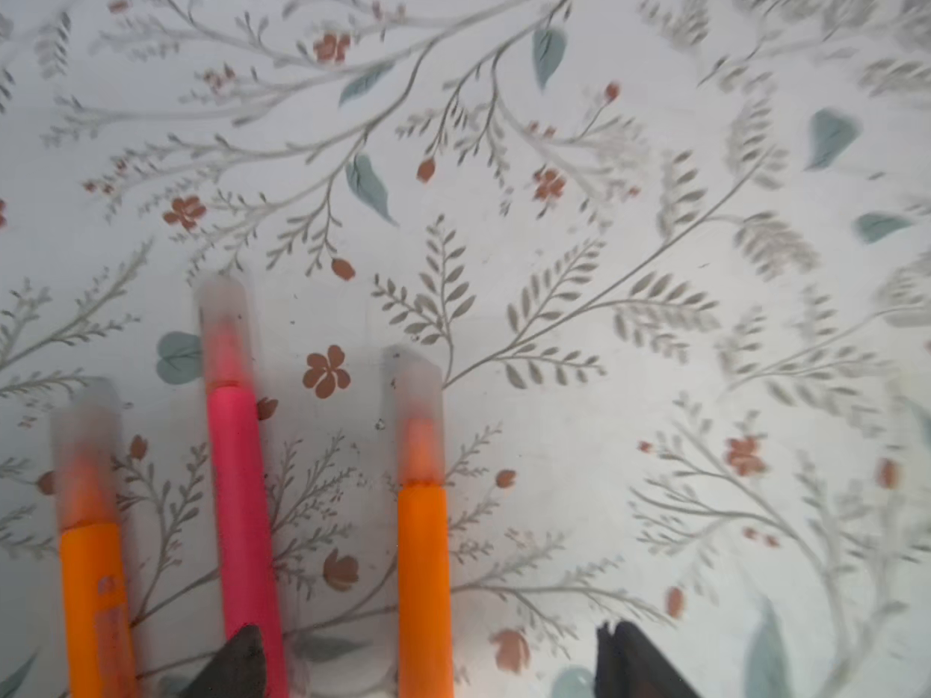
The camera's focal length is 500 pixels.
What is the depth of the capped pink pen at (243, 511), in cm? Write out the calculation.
Physical size: about 1.5 cm
Opposite edges: (215, 515), (268, 509)
Size in the image = sqrt((268 - 215)^2 + (515 - 509)^2) = 53 px
Depth = focal length * physical size / size in the image = 500 * 1.5 / 53 = 14.2 cm
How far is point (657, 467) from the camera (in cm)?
16.6
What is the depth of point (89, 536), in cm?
14.6
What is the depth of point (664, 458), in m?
0.167
